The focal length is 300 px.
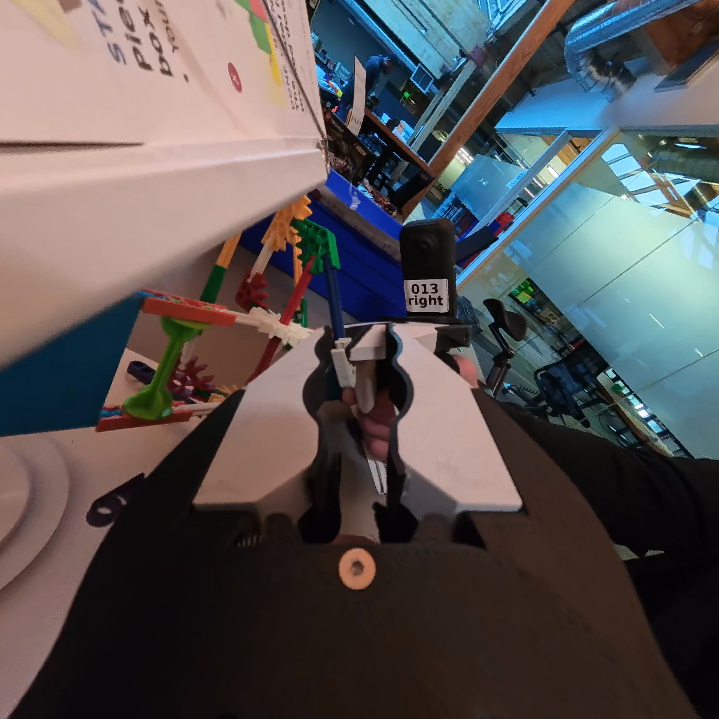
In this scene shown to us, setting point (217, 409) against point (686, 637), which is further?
point (686, 637)

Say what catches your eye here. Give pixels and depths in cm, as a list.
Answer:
- sleeve (642,506): 32.5 cm

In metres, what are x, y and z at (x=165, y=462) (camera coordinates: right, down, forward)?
(-0.046, 0.024, 0.071)

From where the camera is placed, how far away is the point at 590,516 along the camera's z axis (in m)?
0.060

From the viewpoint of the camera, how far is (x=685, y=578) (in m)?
0.303

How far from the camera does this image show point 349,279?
39.2cm

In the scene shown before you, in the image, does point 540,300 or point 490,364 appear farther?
point 540,300

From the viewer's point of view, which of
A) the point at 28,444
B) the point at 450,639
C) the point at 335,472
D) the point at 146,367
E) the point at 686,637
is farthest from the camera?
the point at 686,637

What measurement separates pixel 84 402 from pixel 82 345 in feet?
0.072

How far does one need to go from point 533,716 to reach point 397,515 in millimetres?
218

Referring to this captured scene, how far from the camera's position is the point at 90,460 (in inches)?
6.14

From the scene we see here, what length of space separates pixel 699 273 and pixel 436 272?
2.594m

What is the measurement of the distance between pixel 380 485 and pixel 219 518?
0.738 ft

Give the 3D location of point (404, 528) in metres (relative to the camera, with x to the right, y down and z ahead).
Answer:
(0.035, 0.129, 0.230)

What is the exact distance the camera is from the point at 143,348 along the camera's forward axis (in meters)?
0.215

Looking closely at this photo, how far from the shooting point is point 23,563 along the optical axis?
0.120 meters

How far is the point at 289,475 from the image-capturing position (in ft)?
0.222

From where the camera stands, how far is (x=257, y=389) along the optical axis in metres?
0.093
